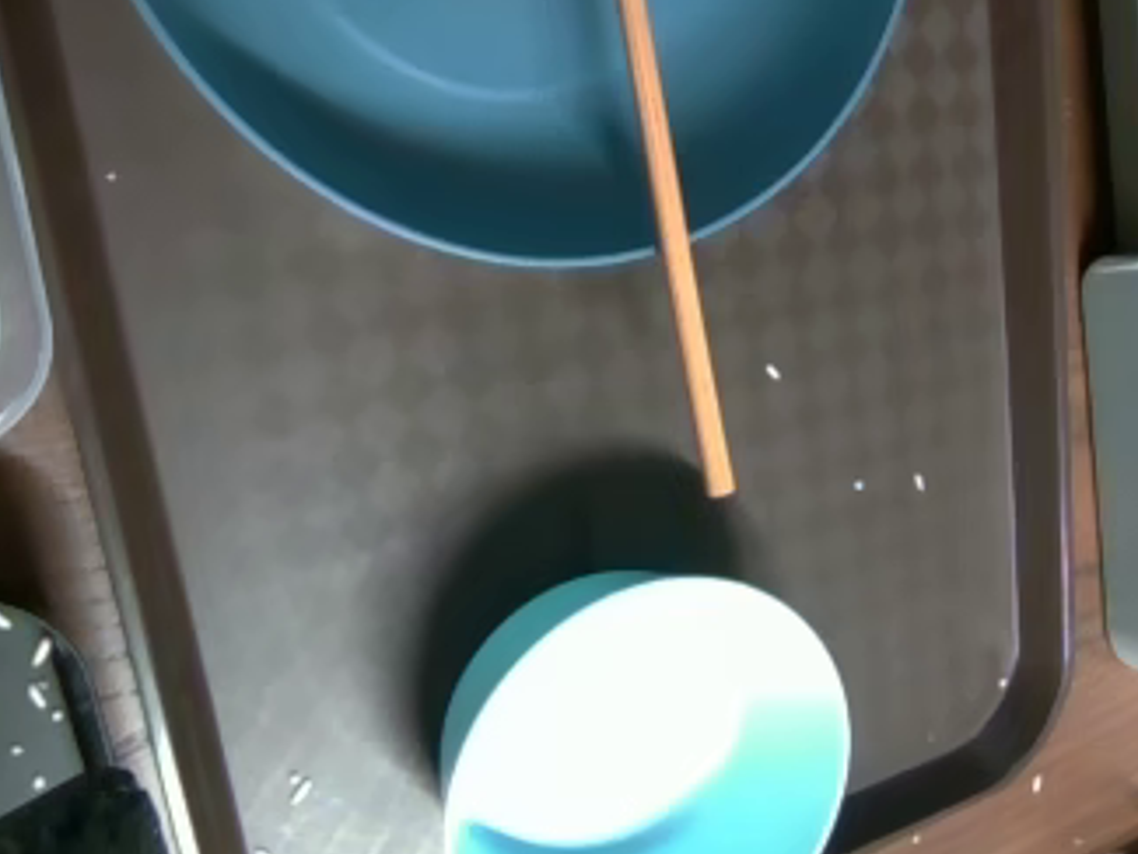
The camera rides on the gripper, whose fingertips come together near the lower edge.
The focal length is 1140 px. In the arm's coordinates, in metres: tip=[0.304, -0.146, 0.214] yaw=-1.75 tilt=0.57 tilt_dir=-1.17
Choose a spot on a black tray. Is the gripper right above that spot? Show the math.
Black tray: pixel (383, 421)
Going straight down, the gripper lands at: (261, 434)
Gap right in the picture ≈ 0.030 m
Gap up in the picture ≈ 0.001 m
Picture right, in the arm's axes = (cos(yaw), sin(yaw)) = (cos(-1.75), sin(-1.75)) = (-0.178, -0.984)
Picture up, in the arm's axes = (-sin(yaw), cos(yaw)) = (0.984, -0.178)
Move = gap right * picture right + gap up * picture up = 0.030 * (-0.178, -0.984) + 0.001 * (0.984, -0.178) = (-0.004, -0.030) m
Goal = tip + move = (0.304, -0.146) + (-0.004, -0.030) = (0.300, -0.176) m
Length of the move = sqrt((-0.004)^2 + (-0.030)^2) = 0.030 m
Lined up (within 0.02 m)? 0.030 >= 0.02, so no
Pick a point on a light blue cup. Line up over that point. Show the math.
Light blue cup: pixel (649, 701)
Going straight down, the gripper lands at: (261, 434)
Gap right in the picture ≈ 0.107 m
Gap up in the picture ≈ -0.089 m
Picture right, in the arm's axes = (cos(yaw), sin(yaw)) = (cos(-1.75), sin(-1.75)) = (-0.178, -0.984)
Picture up, in the arm's axes = (-sin(yaw), cos(yaw)) = (0.984, -0.178)
Move = gap right * picture right + gap up * picture up = 0.107 * (-0.178, -0.984) + (-0.089) * (0.984, -0.178) = (-0.107, -0.089) m
Goal = tip + move = (0.304, -0.146) + (-0.107, -0.089) = (0.197, -0.235) m
Length of the move = sqrt((-0.107)^2 + (-0.089)^2) = 0.139 m
Lined up already (within 0.02 m)? 0.139 >= 0.02, so no
